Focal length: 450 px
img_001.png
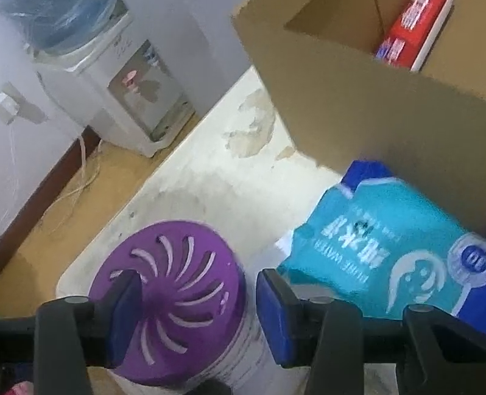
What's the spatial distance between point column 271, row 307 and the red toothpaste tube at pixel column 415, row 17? As the crow flies, point column 271, row 307 to the red toothpaste tube at pixel column 415, row 17 is 25.2cm.
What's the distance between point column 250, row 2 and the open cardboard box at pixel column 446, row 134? Taking depth into account, point column 250, row 2 and the open cardboard box at pixel column 446, row 134 are 11.9cm apart.
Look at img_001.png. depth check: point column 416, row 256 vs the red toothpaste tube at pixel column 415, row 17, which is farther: Of point column 416, row 256 and the red toothpaste tube at pixel column 415, row 17, the more distant from the viewpoint is the red toothpaste tube at pixel column 415, row 17.
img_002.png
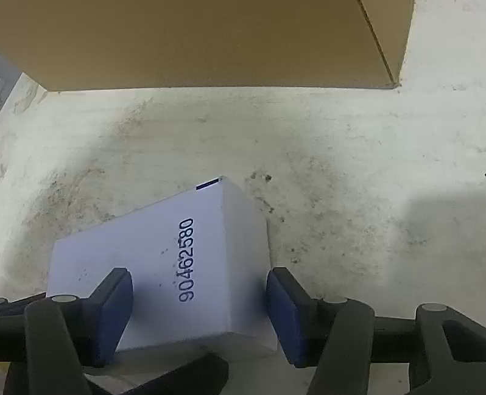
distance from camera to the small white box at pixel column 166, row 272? The estimated depth of the small white box at pixel column 166, row 272 from the camera is 13.9cm.
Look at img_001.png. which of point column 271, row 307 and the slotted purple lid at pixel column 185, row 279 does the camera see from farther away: Between point column 271, row 307 and the slotted purple lid at pixel column 185, row 279, the one lying at greater depth is the slotted purple lid at pixel column 185, row 279.
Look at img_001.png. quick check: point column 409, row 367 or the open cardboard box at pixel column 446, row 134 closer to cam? Checking point column 409, row 367 against the open cardboard box at pixel column 446, row 134, the one with less depth is point column 409, row 367.
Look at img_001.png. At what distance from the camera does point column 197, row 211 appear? The distance from the camera to point column 197, row 211 comes out to 30.2cm.
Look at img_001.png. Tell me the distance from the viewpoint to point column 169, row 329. Measured from the camera, point column 169, row 329 is 13.8cm away.
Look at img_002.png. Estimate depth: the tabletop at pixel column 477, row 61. Along the camera's viewing axis, the tabletop at pixel column 477, row 61 is 17.2cm out.
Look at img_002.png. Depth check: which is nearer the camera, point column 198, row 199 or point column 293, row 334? Looking at point column 198, row 199 and point column 293, row 334, the camera sits closer to point column 293, row 334.
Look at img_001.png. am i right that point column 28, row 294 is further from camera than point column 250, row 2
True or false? True
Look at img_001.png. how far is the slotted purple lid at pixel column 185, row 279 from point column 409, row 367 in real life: Measured point to point, point column 409, row 367 and the slotted purple lid at pixel column 185, row 279 are 8.4cm apart.
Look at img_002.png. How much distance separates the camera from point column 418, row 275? Along the camera's viewing axis, point column 418, row 275 is 15.0cm out.
